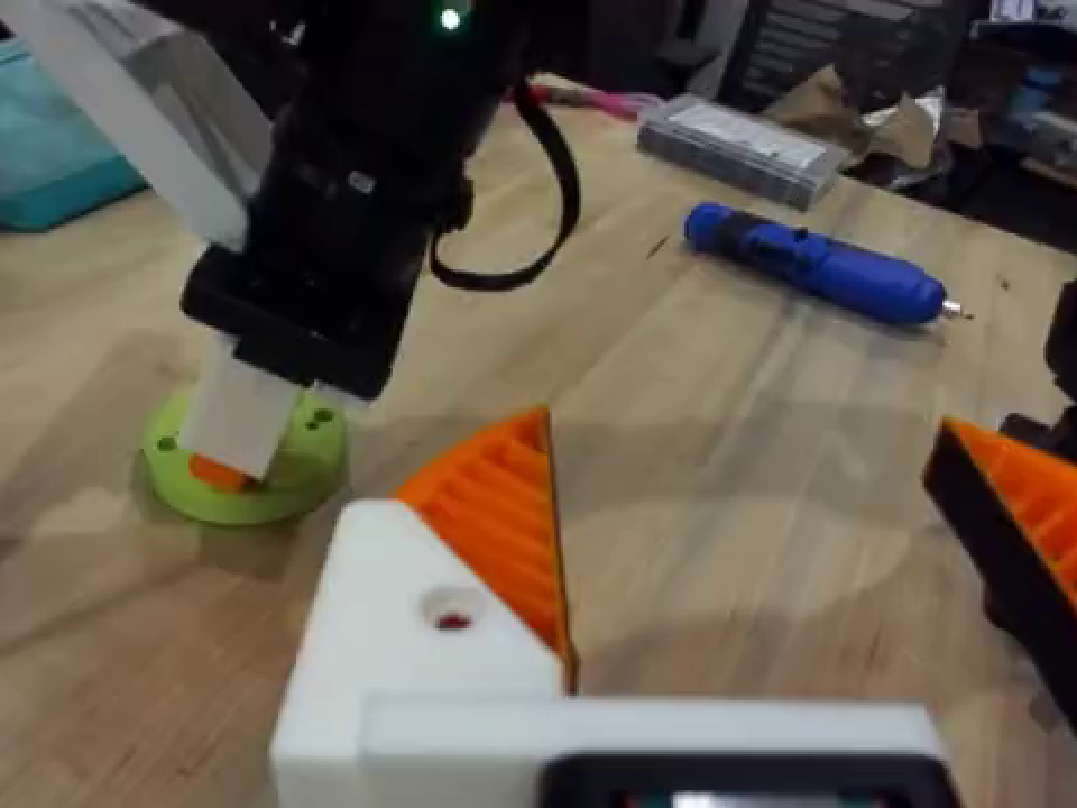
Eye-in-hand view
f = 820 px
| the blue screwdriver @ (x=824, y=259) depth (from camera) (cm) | 61.7 |
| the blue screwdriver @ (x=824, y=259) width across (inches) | 1.8 |
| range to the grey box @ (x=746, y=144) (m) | 0.801 |
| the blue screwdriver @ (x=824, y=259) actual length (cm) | 23.1 |
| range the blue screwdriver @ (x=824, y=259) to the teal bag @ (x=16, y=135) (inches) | 21.4 |
